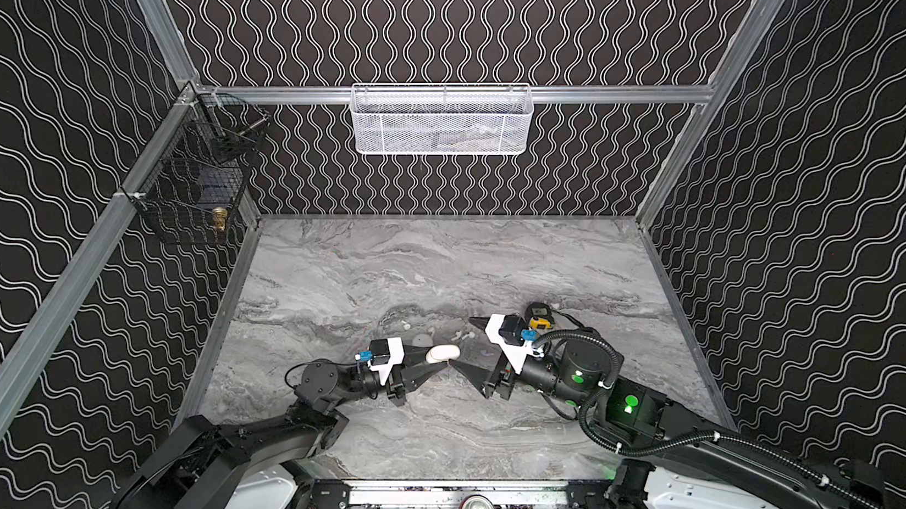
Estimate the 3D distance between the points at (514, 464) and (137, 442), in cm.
72.5
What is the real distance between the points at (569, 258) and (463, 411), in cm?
53.1
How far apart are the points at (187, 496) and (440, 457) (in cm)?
49.7
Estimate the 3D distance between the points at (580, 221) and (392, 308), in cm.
62.4
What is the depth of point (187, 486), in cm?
48.8
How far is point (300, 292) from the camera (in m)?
1.063
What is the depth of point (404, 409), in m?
0.877
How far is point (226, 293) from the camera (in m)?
1.121
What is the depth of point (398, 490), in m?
0.786
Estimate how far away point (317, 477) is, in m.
0.798
